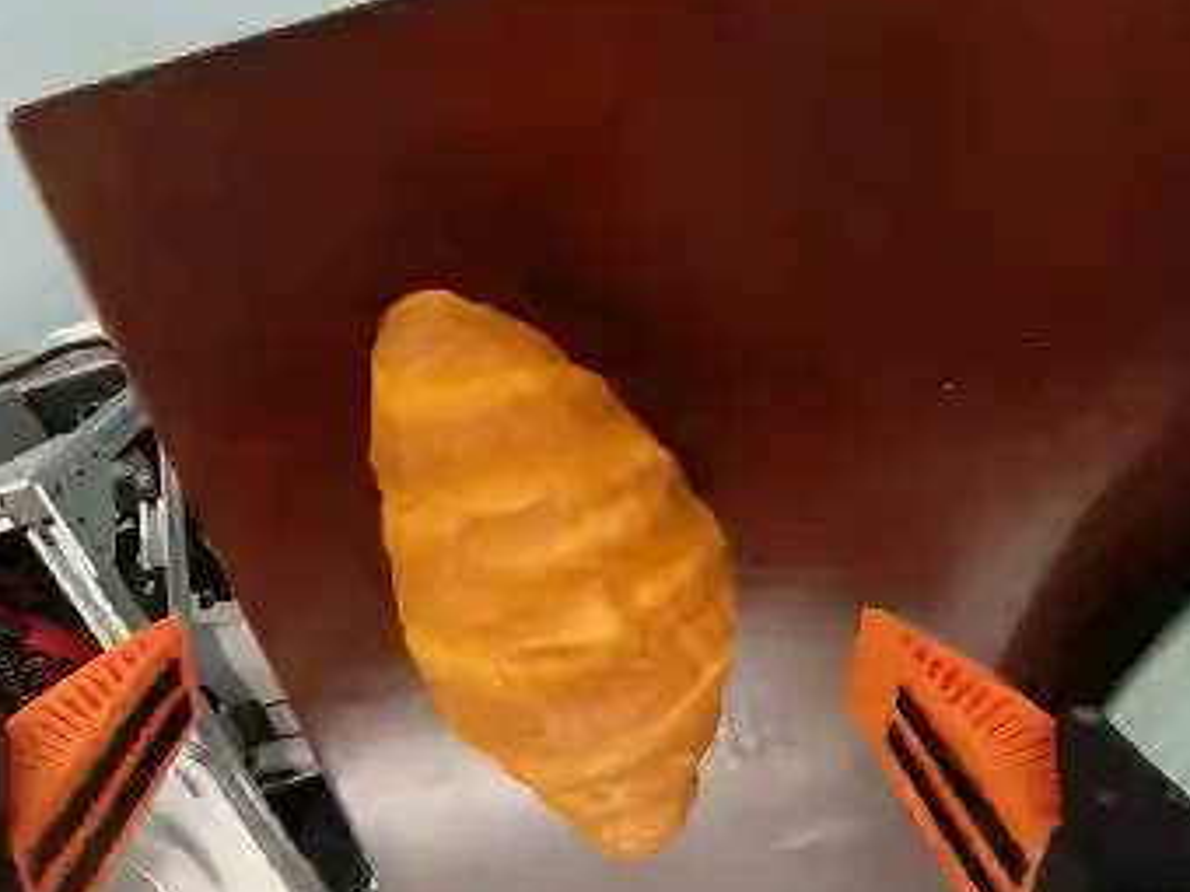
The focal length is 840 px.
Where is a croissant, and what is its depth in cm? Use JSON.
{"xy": [554, 554], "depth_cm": 15.2}
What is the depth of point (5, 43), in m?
0.85
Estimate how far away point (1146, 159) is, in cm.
15.8
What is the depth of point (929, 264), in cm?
16.8
